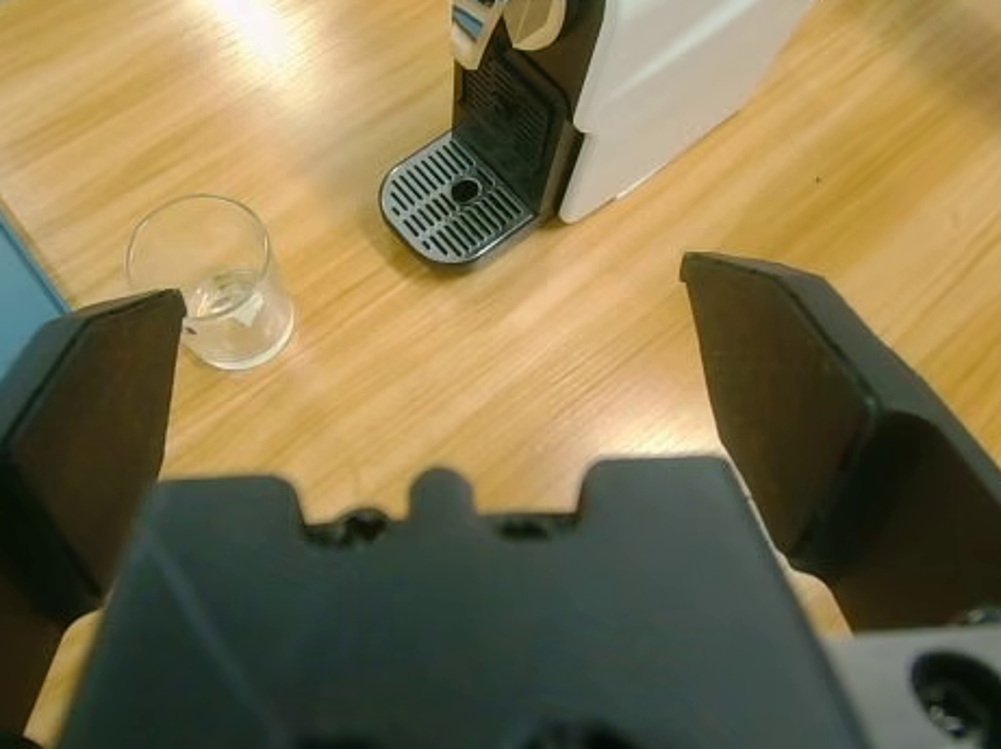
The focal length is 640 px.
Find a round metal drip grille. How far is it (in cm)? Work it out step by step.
Location: (444, 200)
Edges: (407, 161), (492, 251)
Size in the image = sqrt((492 - 407)^2 + (251 - 161)^2) = 124 px
Physical size ≈ 8.2 cm
Depth = focal length * physical size / size in the image = 640 * 8.2 / 124 = 42.3 cm
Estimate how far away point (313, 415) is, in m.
0.377
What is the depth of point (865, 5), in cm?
50.0
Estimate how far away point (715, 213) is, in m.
0.429
